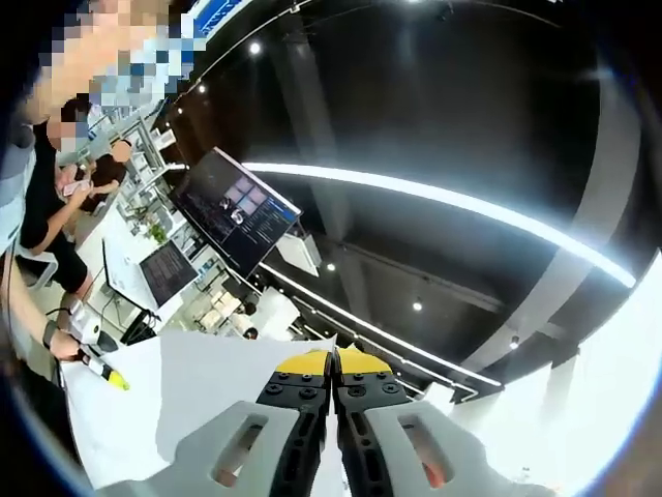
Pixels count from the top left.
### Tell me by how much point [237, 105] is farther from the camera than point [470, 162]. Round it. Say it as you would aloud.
three feet

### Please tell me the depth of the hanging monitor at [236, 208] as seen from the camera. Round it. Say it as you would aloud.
three feet

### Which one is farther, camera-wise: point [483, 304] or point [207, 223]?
point [483, 304]

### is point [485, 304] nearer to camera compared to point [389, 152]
no

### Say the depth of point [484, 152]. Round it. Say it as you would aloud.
five feet

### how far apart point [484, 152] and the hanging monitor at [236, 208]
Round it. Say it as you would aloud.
six feet

